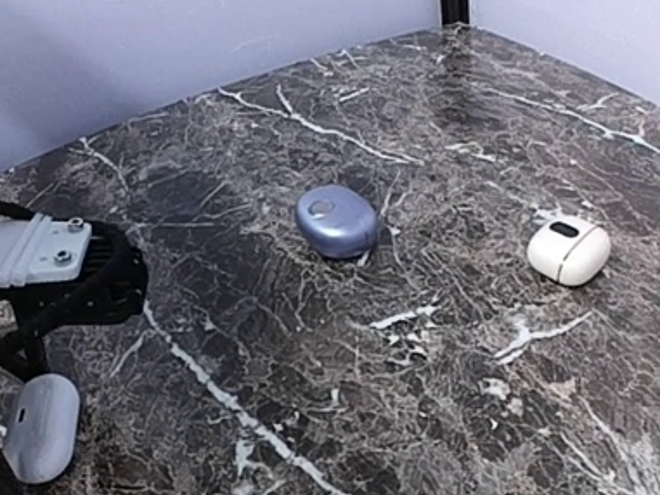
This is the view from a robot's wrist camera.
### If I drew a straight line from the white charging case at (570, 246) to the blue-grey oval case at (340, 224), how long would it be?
about 0.142 m

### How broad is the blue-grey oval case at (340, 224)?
about 0.052 m

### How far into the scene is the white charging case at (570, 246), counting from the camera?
about 0.313 m

